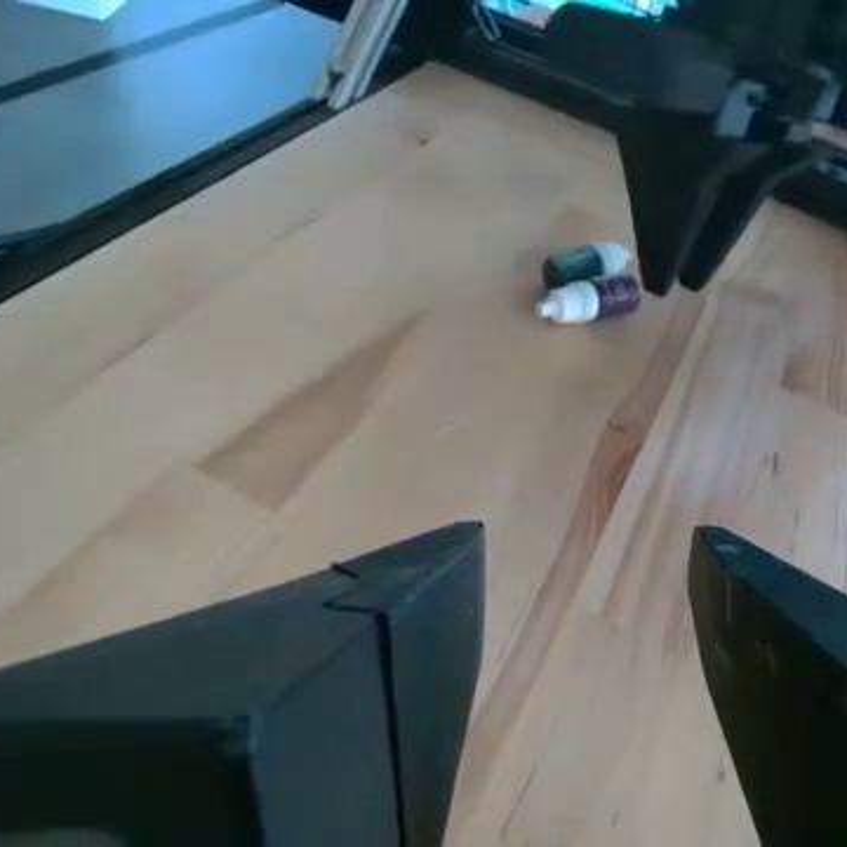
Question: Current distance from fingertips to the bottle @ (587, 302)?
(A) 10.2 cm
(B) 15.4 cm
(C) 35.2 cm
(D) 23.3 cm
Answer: D

